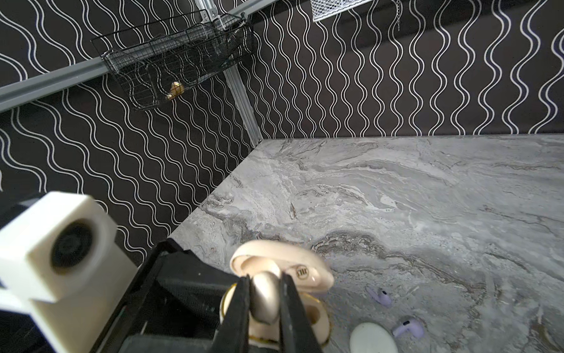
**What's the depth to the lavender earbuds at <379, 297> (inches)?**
About 11.9 in.

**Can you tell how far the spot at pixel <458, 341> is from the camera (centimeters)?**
About 25.7 cm.

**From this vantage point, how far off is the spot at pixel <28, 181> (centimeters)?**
About 36.6 cm.

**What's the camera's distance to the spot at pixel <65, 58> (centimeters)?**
About 39.0 cm.

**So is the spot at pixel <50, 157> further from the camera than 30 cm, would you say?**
Yes.

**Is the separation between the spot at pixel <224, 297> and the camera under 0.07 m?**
No.

